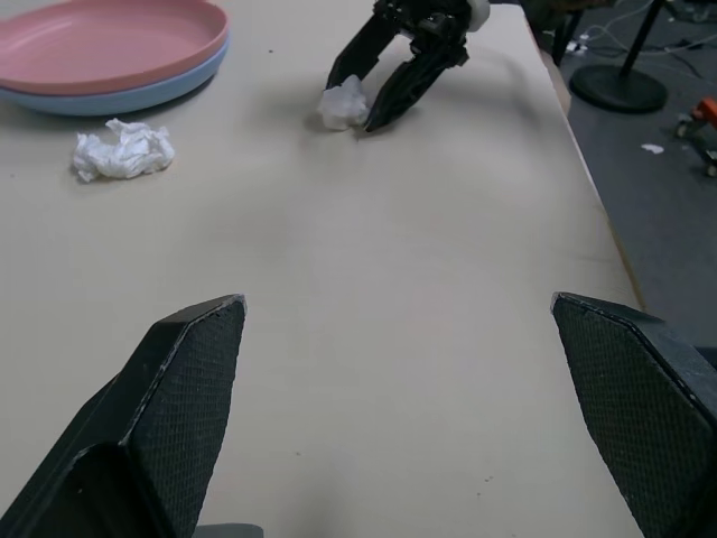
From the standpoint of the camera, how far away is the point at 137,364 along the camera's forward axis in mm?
66

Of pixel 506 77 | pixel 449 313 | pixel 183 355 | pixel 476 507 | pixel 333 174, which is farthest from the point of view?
pixel 506 77

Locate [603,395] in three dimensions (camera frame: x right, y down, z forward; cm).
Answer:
(4.7, 2.3, 8.2)

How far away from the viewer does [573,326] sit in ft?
0.307

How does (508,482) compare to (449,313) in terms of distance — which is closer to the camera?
(508,482)

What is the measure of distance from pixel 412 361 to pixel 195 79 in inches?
10.73

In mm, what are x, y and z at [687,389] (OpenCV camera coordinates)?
(47, 16, 61)

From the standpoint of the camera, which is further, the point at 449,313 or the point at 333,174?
the point at 333,174

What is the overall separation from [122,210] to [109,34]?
0.243 m

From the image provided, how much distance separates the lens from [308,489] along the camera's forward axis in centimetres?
15.9

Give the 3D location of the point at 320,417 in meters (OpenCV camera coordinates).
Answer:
(-0.014, 0.058, 0.176)

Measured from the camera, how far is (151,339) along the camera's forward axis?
72 mm

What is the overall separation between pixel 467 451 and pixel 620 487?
0.307 feet

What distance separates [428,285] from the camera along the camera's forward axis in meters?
0.222

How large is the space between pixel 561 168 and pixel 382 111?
0.420ft

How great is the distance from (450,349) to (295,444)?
7.9 cm

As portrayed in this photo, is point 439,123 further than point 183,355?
Yes

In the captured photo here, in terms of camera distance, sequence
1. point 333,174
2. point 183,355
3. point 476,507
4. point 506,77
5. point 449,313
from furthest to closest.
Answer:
point 506,77 → point 333,174 → point 449,313 → point 476,507 → point 183,355

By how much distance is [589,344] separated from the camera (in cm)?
8.7

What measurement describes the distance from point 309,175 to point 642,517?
0.247 m

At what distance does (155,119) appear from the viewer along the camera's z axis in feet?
1.059

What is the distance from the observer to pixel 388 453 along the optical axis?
0.167 meters

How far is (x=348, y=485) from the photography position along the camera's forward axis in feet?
0.522
